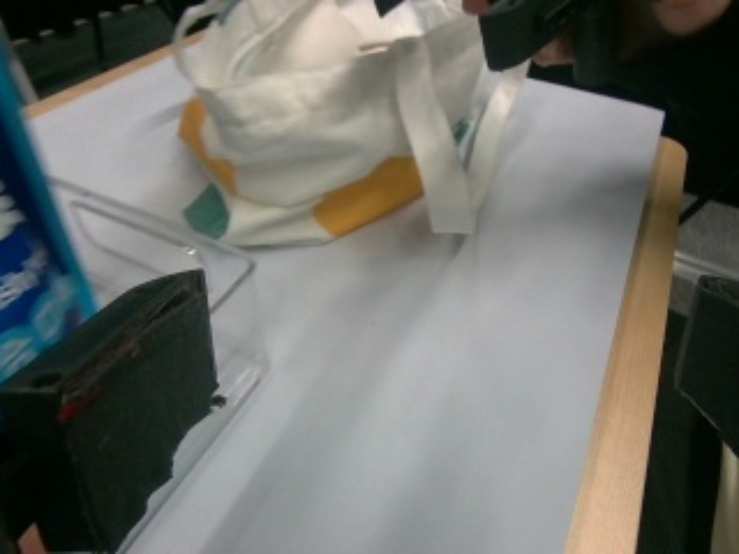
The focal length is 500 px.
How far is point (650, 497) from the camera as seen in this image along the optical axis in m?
0.254

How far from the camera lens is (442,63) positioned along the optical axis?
1.117 ft

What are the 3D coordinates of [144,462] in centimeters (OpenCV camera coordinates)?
(-3.1, 2.6, 7.1)

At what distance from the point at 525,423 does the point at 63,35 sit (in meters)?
2.553

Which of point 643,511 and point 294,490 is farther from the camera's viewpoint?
point 643,511

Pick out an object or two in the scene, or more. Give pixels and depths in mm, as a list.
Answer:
- bag (315, 128): 276 mm

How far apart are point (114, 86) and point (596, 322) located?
0.488 meters

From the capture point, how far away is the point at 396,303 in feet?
1.015

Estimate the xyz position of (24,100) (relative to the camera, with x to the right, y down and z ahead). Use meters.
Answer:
(-1.081, -0.555, 1.631)

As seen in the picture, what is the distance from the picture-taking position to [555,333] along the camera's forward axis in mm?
295

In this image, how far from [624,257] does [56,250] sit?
0.332 metres

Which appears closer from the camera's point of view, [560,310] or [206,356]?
[206,356]

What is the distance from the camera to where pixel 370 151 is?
298 millimetres

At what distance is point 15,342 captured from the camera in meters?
0.152

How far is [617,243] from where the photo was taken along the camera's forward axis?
0.354 m

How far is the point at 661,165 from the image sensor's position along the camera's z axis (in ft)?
1.444

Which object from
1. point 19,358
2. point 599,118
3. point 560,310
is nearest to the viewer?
point 19,358

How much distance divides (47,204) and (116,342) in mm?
120
